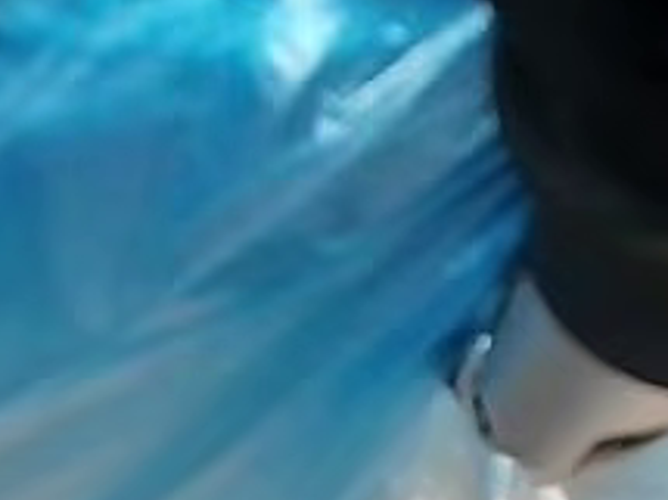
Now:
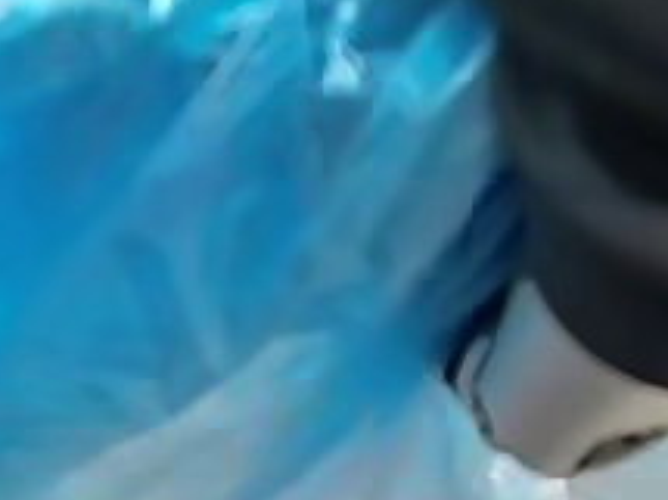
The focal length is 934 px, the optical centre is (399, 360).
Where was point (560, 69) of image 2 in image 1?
on the gripper
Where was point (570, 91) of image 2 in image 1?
on the gripper
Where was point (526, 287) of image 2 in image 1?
on the gripper
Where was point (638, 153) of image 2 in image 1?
on the gripper
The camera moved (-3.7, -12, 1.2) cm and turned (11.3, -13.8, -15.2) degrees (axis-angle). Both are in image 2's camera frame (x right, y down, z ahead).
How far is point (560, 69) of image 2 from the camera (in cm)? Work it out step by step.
Same point in image 1: it moves with the camera, so can't triangulate
Depth by eye ≈ 6.2 cm
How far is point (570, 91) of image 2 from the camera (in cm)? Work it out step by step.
Same point in image 1: it moves with the camera, so can't triangulate
Depth by eye ≈ 6.3 cm
